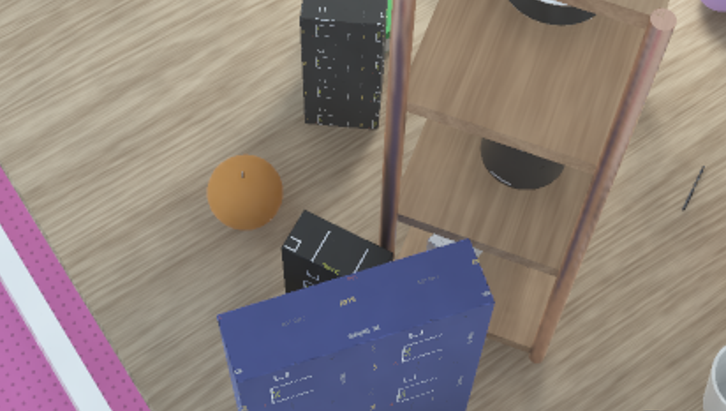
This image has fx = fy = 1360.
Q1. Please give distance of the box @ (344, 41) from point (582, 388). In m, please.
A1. 0.39 m

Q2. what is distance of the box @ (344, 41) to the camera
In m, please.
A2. 1.25 m

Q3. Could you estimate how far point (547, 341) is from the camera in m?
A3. 1.24 m

